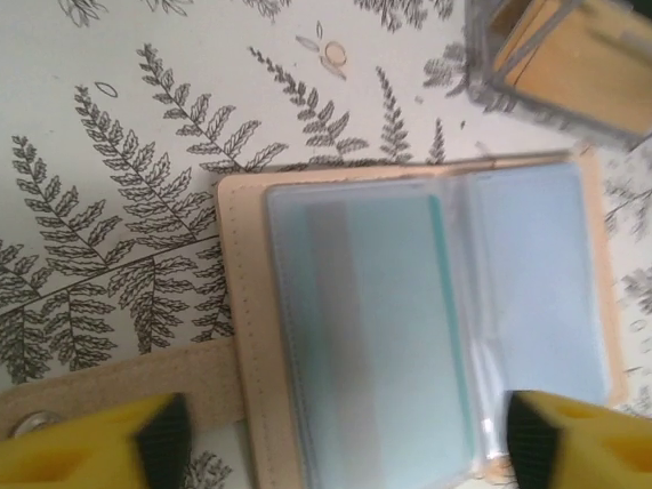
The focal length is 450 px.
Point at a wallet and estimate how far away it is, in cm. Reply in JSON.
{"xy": [404, 294], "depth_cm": 13.4}
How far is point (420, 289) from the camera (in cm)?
13.6
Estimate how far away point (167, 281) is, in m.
0.110
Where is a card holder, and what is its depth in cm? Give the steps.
Position in the image: (434, 295)
Endpoints: (420, 178), (464, 478)
Span in pixels = sqrt((464 - 420)**2 + (478 - 178)**2) = 303 px
Physical span ~ 9.6 cm
Depth = focal length * physical span / span in pixels = 450 * 9.6 / 303 = 14.3 cm
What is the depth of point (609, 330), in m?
0.194
